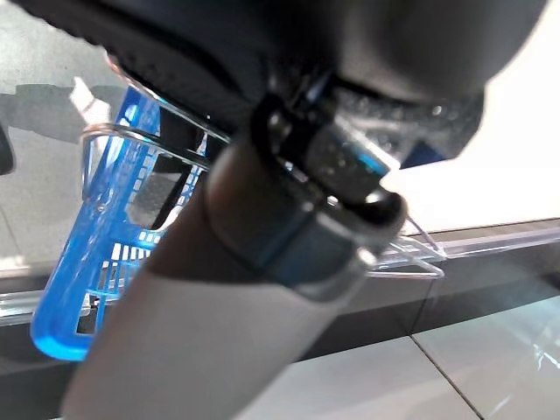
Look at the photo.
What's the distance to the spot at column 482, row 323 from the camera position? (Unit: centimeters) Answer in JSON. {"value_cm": 84.5}
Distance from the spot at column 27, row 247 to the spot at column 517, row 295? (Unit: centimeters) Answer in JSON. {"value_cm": 137.2}
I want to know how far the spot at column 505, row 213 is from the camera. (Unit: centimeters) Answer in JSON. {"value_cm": 89.5}
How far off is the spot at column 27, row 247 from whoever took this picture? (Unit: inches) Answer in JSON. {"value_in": 20.0}
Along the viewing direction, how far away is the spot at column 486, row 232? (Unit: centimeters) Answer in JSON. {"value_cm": 85.6}
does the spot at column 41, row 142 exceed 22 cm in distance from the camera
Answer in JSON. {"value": true}
